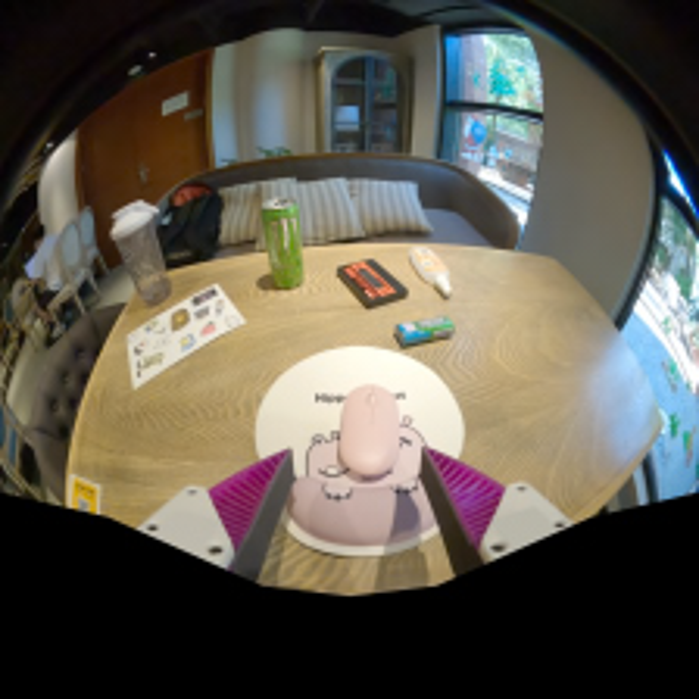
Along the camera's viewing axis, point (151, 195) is 81 inches out.
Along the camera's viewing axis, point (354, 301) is 17 inches out.
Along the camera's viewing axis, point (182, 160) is 76 inches out.
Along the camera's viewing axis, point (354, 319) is 16 inches out.
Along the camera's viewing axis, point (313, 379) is 13 inches out.
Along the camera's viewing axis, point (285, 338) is 15 inches out.
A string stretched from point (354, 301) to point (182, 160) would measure 119 inches.
